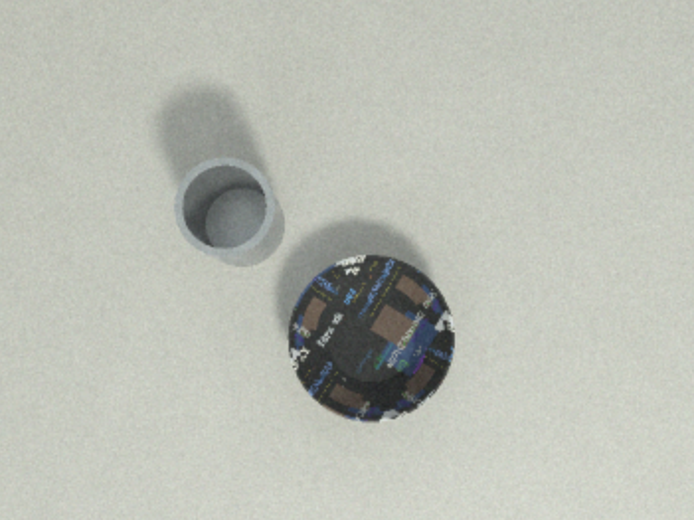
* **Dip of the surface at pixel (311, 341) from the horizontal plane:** 48 deg
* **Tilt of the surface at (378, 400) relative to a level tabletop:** 49 deg
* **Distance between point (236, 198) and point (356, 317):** 116 millimetres
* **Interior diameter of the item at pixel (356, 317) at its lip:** 104 millimetres
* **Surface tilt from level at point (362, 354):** 0 deg
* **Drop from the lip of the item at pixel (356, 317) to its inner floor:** 28 millimetres
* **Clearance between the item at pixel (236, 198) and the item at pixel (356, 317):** 35 millimetres
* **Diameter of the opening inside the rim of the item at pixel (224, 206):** 51 millimetres
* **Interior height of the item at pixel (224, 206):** 71 millimetres
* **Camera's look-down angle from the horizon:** 84 deg
